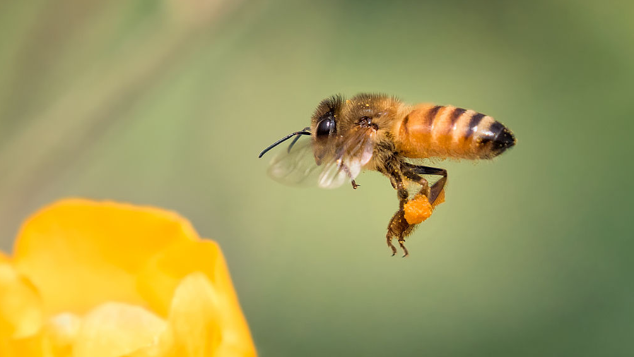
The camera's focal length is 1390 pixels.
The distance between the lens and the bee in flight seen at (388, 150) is 7 centimeters.
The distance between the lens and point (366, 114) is 7 centimeters.
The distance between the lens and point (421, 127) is 7 centimeters.
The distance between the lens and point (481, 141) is 7 centimeters.
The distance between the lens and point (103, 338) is 7 centimeters.
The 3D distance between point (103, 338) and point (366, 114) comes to 2 centimeters.
